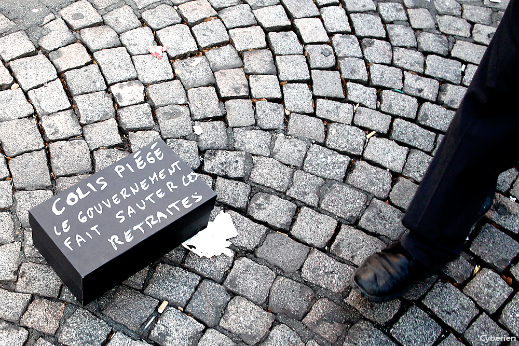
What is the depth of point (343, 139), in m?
3.186
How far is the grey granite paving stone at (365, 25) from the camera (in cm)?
386.1
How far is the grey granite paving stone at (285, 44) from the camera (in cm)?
362.7
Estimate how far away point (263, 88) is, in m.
3.354
